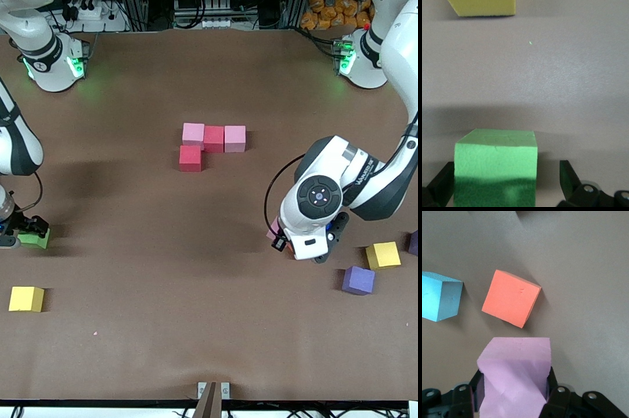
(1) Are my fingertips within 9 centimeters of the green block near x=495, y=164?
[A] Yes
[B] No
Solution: A
